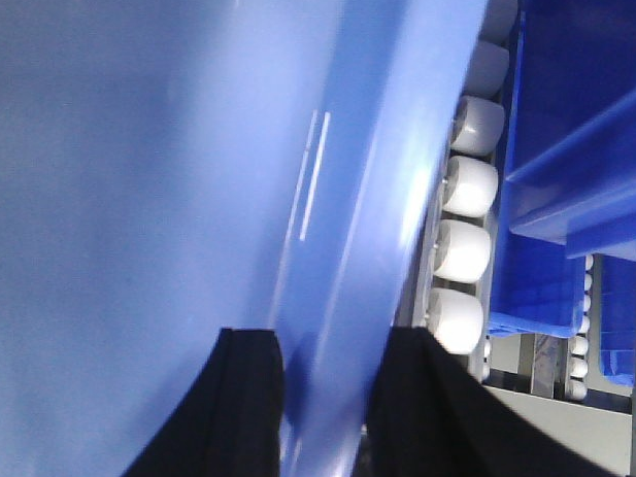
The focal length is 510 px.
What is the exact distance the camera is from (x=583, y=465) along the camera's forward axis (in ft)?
0.22

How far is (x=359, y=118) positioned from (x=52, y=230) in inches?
5.75

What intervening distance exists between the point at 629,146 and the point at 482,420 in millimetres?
176

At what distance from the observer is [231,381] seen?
9.1 centimetres

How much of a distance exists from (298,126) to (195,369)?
4.13 inches

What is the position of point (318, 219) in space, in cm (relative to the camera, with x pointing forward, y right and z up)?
(13.5, 0.0, 0.5)

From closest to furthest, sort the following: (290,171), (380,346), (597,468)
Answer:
(597,468)
(380,346)
(290,171)

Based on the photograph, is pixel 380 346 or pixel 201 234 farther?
pixel 201 234

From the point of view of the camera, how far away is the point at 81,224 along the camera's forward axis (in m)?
0.21

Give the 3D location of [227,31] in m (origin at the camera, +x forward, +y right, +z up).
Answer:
(0.210, -0.038, 0.086)

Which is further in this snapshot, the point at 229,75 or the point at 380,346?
the point at 229,75

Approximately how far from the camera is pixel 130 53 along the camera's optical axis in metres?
0.21

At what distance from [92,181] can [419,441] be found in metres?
0.17

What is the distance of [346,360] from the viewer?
0.10m

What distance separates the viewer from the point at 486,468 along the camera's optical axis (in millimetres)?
66

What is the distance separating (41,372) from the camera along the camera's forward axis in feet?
0.67

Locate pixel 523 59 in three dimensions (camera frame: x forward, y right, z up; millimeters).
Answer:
(273, 110, 97)

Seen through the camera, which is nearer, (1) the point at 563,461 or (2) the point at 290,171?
(1) the point at 563,461

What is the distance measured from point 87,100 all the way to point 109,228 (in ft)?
0.18

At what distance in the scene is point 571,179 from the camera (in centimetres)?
23.0

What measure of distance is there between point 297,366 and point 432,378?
32 millimetres

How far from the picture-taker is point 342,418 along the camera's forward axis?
0.345 feet

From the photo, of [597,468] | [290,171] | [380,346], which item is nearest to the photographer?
[597,468]
